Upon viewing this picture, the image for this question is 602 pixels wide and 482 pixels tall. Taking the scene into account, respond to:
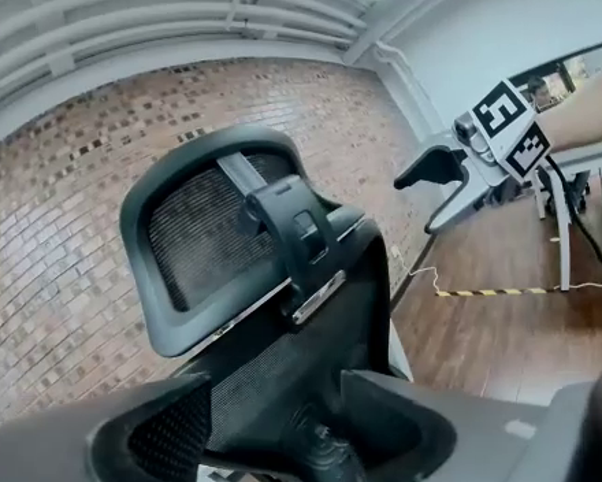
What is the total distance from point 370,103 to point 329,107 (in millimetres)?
847

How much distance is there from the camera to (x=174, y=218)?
21.0cm

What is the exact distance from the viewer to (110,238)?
0.70m

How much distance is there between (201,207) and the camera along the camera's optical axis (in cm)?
22.2

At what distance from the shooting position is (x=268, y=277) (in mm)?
207

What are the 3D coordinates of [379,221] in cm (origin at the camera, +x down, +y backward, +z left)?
(-17.9, -175.2, -67.3)

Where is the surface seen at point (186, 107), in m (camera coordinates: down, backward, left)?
(-0.821, -1.039, 0.646)

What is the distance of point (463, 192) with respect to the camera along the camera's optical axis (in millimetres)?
212

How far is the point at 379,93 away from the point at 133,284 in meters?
3.32

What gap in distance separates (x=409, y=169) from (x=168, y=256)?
1.161 feet

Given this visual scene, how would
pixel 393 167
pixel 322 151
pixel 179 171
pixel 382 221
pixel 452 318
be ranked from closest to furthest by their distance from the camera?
1. pixel 179 171
2. pixel 452 318
3. pixel 322 151
4. pixel 382 221
5. pixel 393 167

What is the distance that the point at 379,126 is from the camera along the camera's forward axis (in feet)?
7.17

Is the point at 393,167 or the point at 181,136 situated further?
the point at 393,167

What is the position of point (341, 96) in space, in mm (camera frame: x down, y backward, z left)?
(-1457, -1919, -422)

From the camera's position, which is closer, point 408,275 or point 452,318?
point 452,318

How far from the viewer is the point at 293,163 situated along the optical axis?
33.3 cm

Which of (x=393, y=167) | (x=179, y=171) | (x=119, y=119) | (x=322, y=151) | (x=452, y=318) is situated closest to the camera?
(x=179, y=171)

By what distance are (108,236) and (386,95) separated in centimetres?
347.9

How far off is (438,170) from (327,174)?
4.210ft

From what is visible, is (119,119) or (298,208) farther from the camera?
(119,119)

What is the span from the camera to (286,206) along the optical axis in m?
0.20

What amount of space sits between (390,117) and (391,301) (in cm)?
228.9

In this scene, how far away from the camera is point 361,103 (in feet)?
6.93
